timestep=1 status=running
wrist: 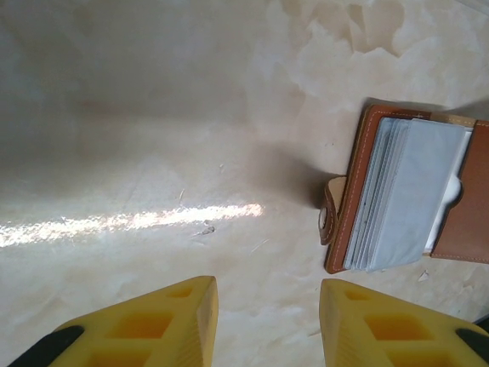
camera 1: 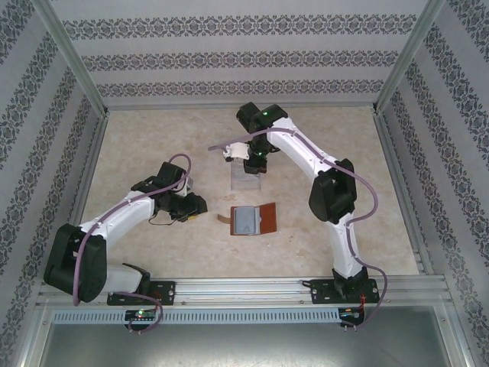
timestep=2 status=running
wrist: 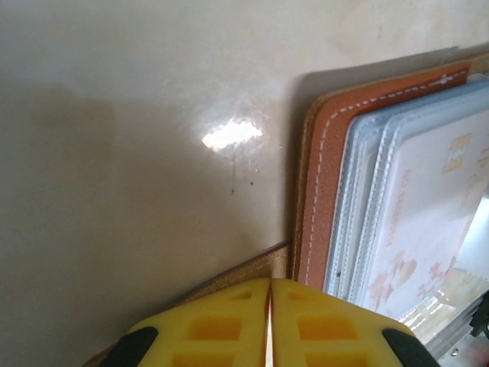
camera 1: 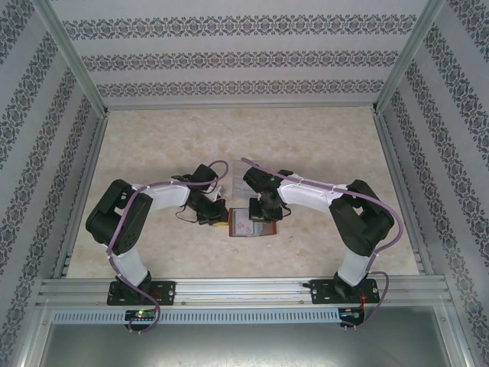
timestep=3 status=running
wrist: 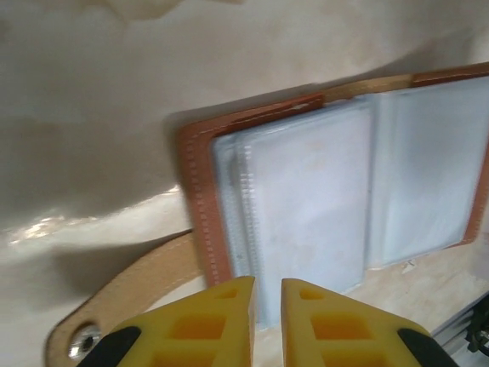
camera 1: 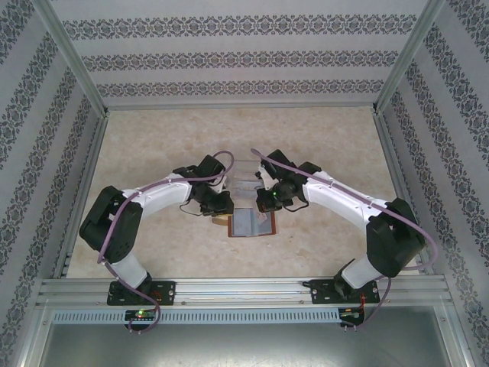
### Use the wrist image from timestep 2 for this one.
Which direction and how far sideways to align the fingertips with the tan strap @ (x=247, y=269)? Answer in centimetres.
It's 0.6 cm left.

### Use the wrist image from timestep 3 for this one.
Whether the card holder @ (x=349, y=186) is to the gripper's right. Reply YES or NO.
YES

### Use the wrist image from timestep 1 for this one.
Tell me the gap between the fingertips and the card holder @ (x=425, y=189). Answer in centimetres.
Looks like 15.3 cm.

